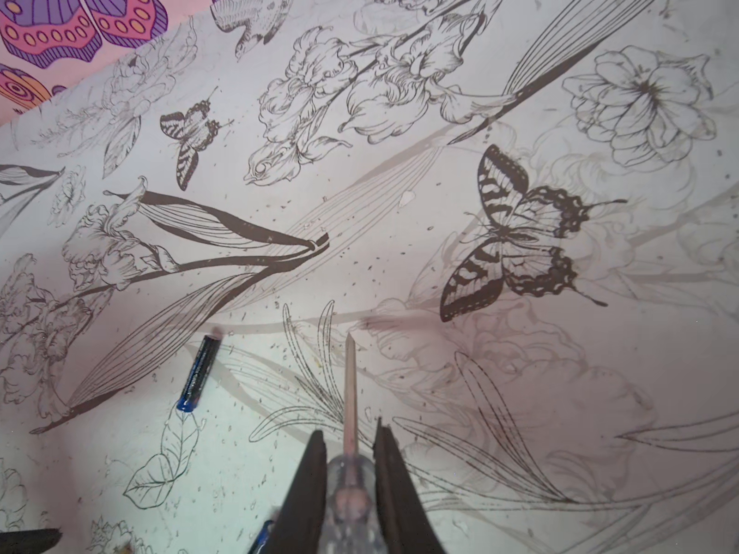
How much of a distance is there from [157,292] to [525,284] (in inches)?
9.47

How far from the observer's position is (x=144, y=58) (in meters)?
0.322

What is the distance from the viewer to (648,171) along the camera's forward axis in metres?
0.147

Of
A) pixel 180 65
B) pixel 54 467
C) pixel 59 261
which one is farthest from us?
pixel 180 65

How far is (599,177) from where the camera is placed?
0.499ft

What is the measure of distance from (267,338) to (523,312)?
137 millimetres

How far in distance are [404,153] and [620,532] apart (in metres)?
0.182

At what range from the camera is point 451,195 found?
0.172m

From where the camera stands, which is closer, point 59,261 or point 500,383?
point 500,383

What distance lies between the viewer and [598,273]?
0.466ft

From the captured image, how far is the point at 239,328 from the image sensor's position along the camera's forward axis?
0.191 metres

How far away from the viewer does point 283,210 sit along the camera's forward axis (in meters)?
0.205

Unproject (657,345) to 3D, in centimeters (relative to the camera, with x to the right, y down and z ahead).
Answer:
(11.1, 2.5, 13.0)

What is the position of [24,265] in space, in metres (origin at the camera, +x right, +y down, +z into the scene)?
(-0.348, -0.011, 0.291)

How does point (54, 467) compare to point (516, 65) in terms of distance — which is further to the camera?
point (54, 467)

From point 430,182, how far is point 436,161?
0.041 feet

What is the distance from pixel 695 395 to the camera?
123 mm

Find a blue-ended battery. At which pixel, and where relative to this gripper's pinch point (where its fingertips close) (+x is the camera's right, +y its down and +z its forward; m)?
(199, 374), offset (-0.095, 0.006, 0.087)
